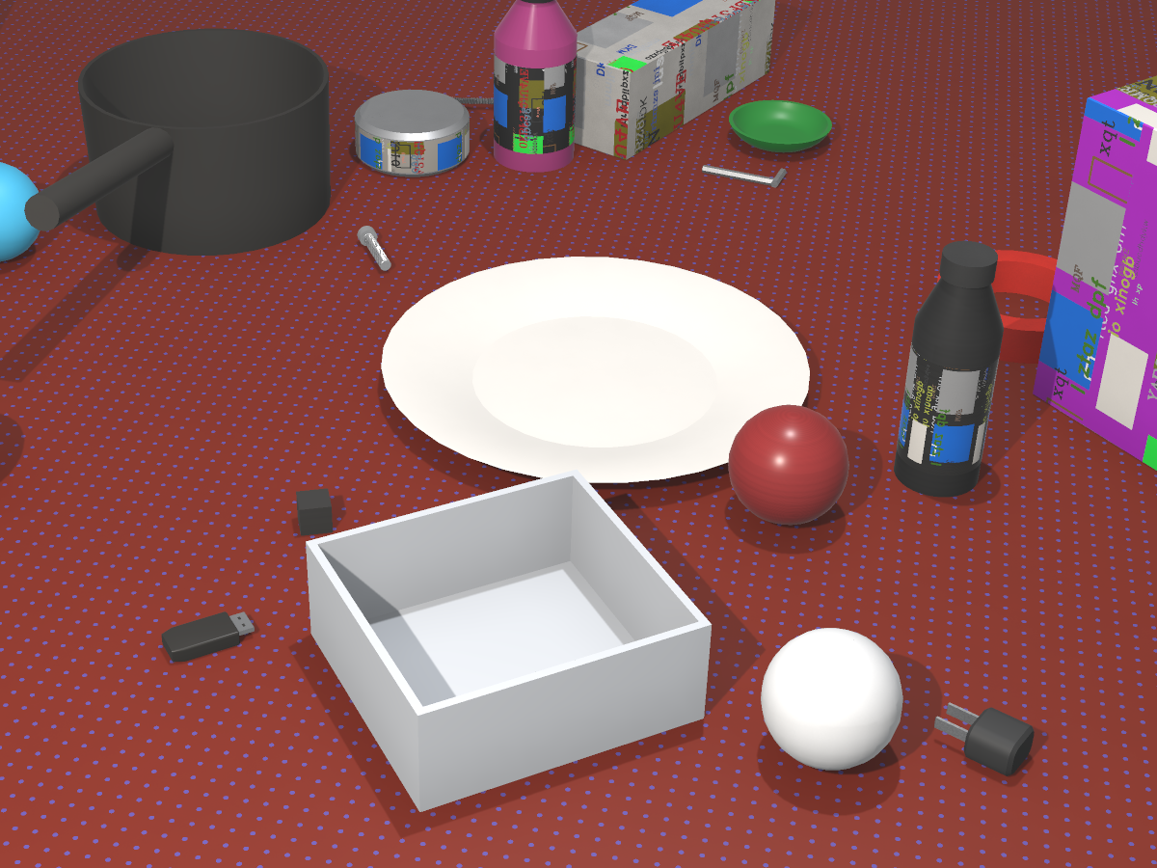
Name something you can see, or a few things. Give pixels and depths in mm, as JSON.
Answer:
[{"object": "block", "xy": [314, 511], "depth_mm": 1084}, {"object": "bin", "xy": [500, 623], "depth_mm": 1029}]

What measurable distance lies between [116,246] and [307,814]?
570 mm

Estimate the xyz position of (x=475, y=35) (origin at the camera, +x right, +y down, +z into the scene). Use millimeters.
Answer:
(-87, -338, 1683)

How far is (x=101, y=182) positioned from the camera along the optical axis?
120.2 centimetres

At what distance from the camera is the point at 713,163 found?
1491 mm

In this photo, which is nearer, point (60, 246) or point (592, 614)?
point (592, 614)

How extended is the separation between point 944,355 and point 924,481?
8.5 centimetres

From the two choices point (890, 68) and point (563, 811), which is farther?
point (890, 68)

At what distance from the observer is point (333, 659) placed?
39.14 inches

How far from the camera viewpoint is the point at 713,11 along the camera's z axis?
1554mm

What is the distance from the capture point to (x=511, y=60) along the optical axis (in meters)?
1.426

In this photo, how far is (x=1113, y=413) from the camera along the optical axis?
3.875 feet

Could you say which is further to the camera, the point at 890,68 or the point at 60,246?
the point at 890,68

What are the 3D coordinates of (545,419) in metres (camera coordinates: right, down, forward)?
(-0.020, -0.009, 1.188)

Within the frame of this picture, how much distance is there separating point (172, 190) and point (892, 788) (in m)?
0.656

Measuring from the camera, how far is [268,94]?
145.3 centimetres

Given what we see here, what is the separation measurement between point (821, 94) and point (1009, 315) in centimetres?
36.0

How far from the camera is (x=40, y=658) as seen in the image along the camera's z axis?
1000 millimetres
